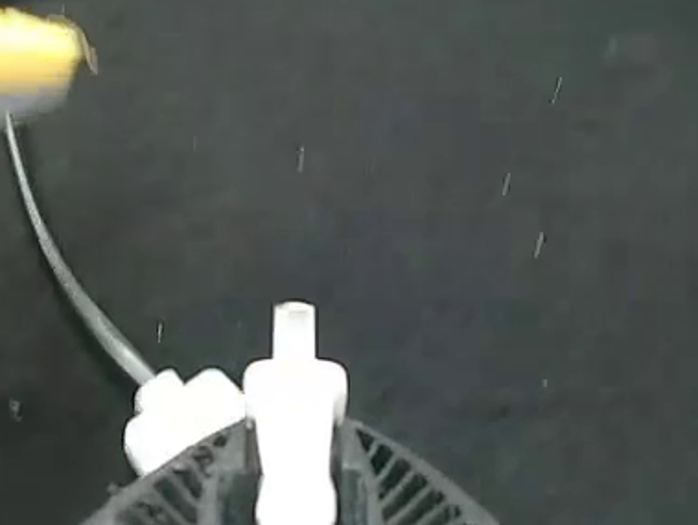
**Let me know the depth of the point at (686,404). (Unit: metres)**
0.225 m

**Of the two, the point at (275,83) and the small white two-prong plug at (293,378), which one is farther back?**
the point at (275,83)

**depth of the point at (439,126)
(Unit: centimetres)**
25.5 cm

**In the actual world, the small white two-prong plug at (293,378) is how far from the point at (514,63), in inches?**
6.9 in

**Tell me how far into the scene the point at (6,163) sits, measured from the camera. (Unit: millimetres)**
232 mm

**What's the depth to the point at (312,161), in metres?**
0.244 m

